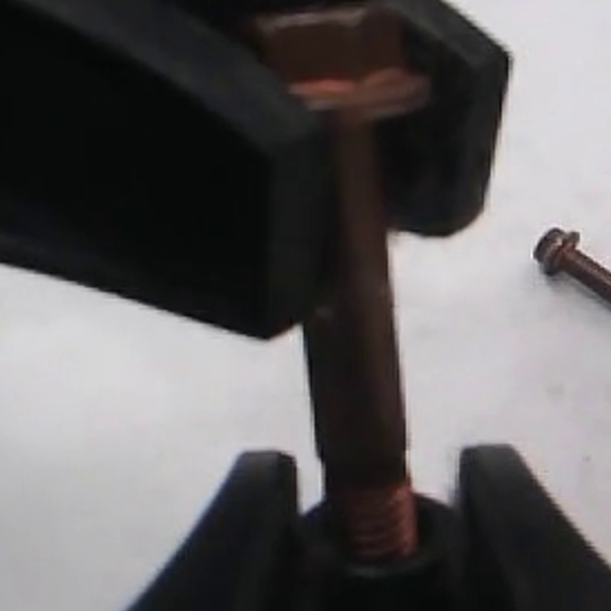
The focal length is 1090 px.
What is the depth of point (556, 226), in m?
0.443
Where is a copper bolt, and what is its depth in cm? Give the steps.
Location: (337, 59)
Endpoints: (332, 9), (415, 546)
Size in pixels = √((415 - 332)² + (546 - 9)²) = 543 px
Real size ≈ 5.4 cm
Distance = focal length · real size / size in pixels = 1090 · 5.4 / 543 = 10.8 cm
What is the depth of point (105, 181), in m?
0.101
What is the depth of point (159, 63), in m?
0.093
